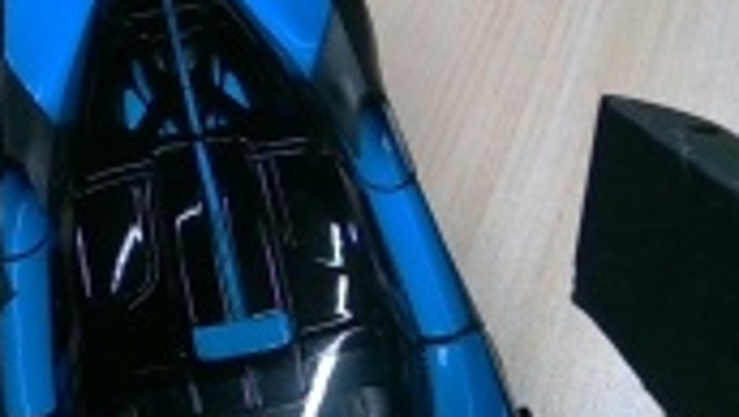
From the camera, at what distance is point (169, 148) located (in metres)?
0.128

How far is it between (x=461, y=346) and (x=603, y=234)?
0.108 ft

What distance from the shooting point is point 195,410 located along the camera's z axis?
11.2 centimetres

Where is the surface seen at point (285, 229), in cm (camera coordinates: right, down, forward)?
(-1.1, 0.3, 12.5)

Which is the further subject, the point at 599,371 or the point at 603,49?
the point at 603,49

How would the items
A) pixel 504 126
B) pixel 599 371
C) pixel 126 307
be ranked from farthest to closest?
pixel 504 126, pixel 599 371, pixel 126 307

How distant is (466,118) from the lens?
6.93 inches

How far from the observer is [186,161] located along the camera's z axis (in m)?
0.127

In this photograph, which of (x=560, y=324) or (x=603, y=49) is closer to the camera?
(x=560, y=324)

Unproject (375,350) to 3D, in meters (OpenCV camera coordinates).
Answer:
(0.000, 0.017, 0.121)

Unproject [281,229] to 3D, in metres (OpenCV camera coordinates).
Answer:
(-0.012, 0.003, 0.125)

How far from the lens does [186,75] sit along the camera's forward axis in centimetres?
13.6

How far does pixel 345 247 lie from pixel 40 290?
4.1 centimetres

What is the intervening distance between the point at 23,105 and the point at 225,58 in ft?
0.103

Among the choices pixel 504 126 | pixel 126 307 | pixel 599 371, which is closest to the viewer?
pixel 126 307

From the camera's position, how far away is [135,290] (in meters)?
0.118

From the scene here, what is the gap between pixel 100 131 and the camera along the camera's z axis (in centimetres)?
13.1

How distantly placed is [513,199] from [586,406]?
0.119 feet

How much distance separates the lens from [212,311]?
4.53 inches

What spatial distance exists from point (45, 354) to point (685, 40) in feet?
0.450

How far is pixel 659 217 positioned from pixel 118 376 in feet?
0.211

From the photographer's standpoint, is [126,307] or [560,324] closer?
[126,307]

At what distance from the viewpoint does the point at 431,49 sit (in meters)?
0.184
